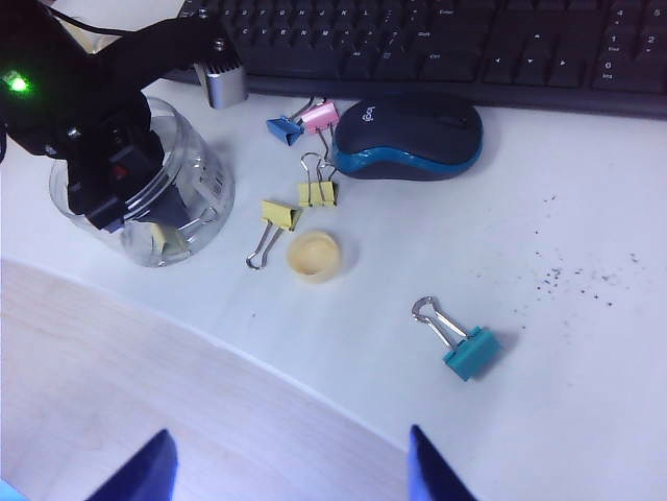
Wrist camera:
### will need to grip the cream disc at pixel x=314, y=254, how wide is it
Report lengths in inches. Digits only.
1.3

